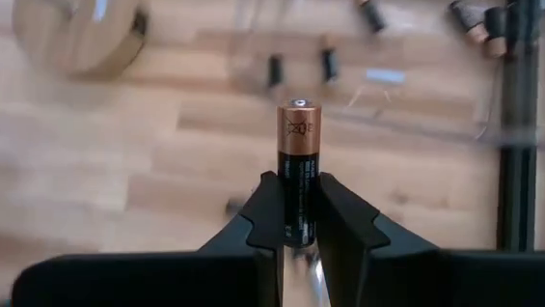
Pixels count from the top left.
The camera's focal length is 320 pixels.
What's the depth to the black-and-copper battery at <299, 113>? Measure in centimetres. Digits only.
9.2

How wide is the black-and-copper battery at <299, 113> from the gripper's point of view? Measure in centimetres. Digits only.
1.3

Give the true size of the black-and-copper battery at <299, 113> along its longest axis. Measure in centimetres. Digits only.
4.6

